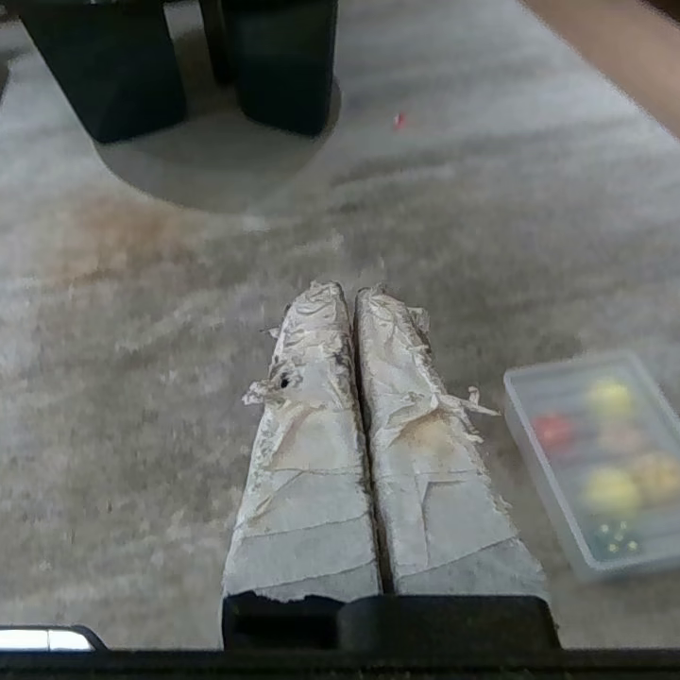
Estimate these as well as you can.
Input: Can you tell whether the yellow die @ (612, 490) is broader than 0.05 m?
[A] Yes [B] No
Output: A
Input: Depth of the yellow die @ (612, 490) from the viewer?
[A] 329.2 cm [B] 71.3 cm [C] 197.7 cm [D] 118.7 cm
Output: B
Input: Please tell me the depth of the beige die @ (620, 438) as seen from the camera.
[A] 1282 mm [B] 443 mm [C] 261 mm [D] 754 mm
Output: D
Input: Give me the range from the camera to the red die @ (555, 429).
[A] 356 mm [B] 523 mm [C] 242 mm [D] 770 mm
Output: D
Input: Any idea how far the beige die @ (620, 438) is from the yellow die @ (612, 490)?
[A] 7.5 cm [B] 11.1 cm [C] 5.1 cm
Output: A
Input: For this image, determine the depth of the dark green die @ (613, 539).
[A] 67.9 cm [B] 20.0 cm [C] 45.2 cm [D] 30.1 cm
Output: A
